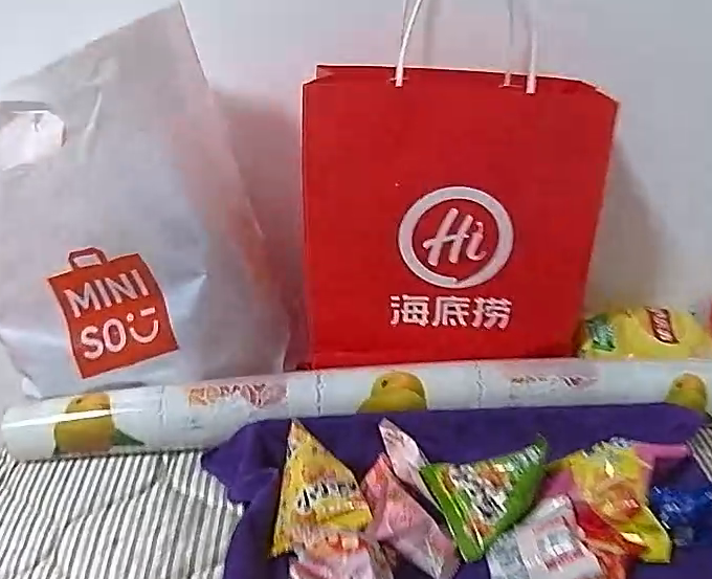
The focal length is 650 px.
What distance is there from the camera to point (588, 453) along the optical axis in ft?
1.306

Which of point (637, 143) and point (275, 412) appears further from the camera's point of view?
point (637, 143)

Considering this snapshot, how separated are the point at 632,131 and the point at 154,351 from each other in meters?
0.465

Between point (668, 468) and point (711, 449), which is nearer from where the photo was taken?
point (668, 468)

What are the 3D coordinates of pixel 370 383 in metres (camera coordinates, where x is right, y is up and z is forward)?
(0.011, -0.071, 0.485)

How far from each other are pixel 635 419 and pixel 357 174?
0.290 metres

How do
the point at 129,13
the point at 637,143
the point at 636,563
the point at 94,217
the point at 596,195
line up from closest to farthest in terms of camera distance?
the point at 636,563
the point at 94,217
the point at 596,195
the point at 129,13
the point at 637,143

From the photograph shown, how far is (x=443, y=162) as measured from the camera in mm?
462

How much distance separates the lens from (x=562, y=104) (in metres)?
0.443

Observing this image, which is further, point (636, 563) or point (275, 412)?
point (275, 412)

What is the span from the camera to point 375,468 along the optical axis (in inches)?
17.27

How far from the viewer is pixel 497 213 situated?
47.7 cm

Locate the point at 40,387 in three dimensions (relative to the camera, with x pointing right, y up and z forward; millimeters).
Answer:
(-272, -65, 502)

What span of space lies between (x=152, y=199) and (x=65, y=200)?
65 mm

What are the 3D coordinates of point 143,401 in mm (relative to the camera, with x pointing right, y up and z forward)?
(-167, -78, 480)

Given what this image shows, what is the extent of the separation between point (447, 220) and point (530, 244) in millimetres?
69

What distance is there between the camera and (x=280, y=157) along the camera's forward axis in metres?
0.578

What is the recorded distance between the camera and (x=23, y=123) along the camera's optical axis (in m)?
0.387

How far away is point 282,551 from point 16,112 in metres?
0.344

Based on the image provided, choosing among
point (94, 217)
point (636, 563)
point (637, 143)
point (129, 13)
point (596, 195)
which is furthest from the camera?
point (637, 143)

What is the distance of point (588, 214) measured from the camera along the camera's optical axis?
1.576ft

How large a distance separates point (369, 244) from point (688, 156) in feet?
1.109

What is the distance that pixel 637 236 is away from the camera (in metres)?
0.614
